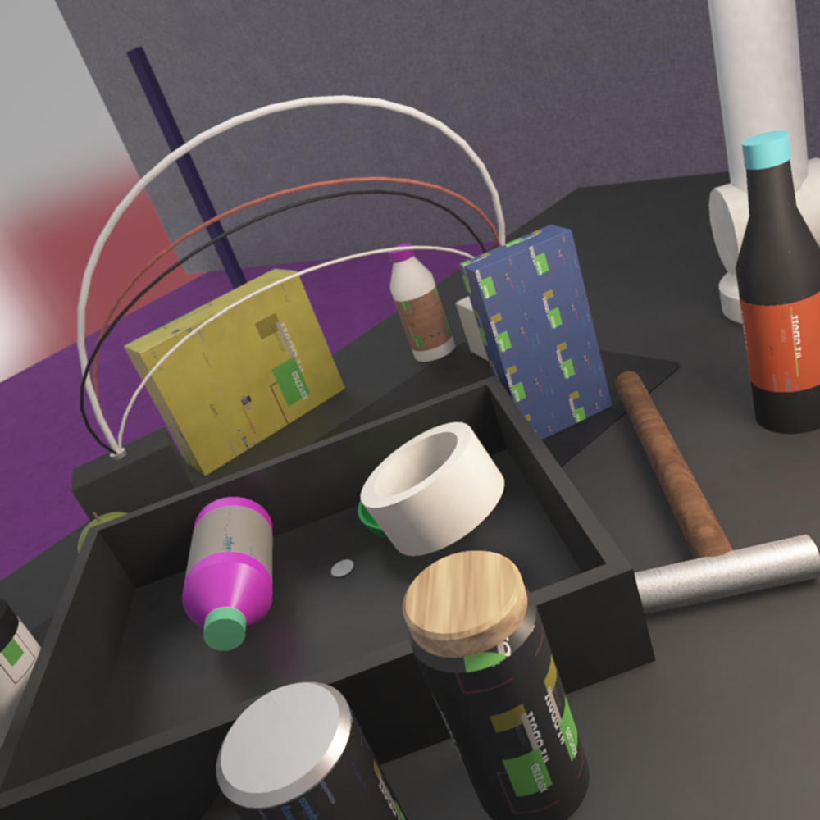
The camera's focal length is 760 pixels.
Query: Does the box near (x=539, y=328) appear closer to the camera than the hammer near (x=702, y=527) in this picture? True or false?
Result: False
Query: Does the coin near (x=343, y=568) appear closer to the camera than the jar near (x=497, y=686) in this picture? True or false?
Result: False
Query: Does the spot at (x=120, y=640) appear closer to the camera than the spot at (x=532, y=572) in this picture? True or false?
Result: False
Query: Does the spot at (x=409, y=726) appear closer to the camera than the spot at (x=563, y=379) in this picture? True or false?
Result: True
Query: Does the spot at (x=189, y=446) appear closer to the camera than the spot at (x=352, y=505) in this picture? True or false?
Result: False
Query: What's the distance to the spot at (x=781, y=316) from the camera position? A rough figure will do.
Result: 56cm
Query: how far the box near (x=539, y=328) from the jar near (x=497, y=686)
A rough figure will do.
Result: 40cm
